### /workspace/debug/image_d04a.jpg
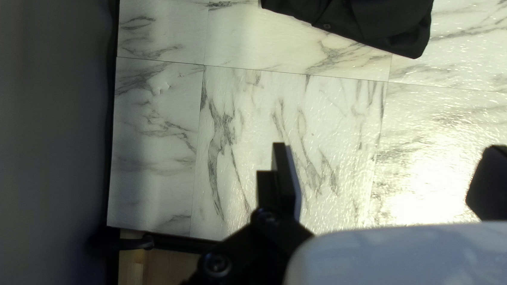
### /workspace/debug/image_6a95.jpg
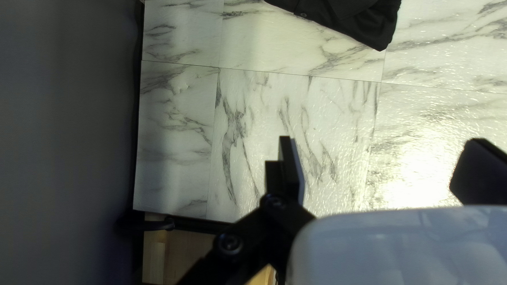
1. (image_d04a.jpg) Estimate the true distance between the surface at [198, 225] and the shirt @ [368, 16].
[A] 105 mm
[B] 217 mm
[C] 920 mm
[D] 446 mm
D
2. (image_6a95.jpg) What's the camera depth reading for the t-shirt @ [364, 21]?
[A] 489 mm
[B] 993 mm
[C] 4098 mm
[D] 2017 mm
A
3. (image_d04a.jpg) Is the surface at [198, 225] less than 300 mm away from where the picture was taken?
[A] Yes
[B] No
B
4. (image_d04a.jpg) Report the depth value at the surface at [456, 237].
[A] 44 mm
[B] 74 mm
B
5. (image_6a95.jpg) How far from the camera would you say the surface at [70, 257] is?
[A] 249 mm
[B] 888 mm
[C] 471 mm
C
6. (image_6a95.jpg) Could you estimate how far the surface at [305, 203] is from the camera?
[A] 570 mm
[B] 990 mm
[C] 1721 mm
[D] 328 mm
A
